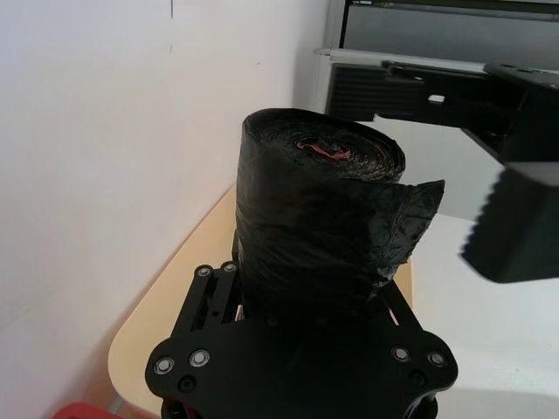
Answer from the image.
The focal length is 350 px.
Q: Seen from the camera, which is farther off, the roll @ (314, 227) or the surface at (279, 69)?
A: the surface at (279, 69)
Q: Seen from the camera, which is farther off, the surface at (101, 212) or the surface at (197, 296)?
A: the surface at (101, 212)
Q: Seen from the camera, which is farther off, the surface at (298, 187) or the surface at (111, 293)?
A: the surface at (111, 293)
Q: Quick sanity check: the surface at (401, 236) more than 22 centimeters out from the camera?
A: no
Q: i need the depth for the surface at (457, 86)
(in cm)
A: about 11.3 centimeters
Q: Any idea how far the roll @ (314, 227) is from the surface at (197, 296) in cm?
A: about 6.4 centimeters
